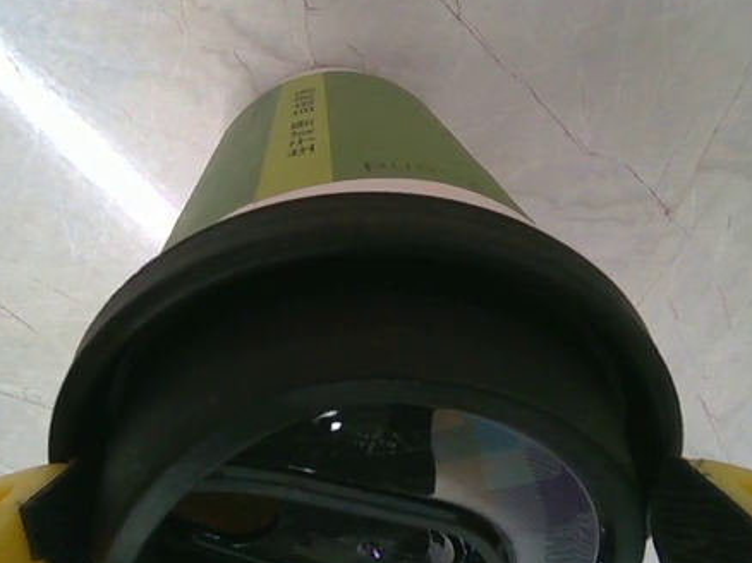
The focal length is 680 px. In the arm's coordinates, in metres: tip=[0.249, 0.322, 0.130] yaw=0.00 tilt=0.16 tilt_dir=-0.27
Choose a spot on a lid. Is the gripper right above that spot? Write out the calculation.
Lid: pixel (371, 411)
Where the gripper would land: (373, 496)
Gap right in the picture ≈ -0.001 m
Gap up in the picture ≈ 0.021 m
Picture right, in the arm's axes = (cos(yaw), sin(yaw)) = (cos(0.00), sin(0.00)) = (1.000, 0.000)
Picture up, in the arm's axes = (-sin(yaw), cos(yaw)) = (0.000, 1.000)
Move = gap right * picture right + gap up * picture up = -0.001 * (1.000, 0.000) + 0.021 * (0.000, 1.000) = (-0.001, 0.021) m
Target = tip + move = (0.249, 0.322) + (-0.001, 0.021) = (0.248, 0.343) m
Length of the move = sqrt((-0.001)^2 + 0.021^2) = 0.021 m
Lined up (within 0.02 m)? 0.021 >= 0.02, so no
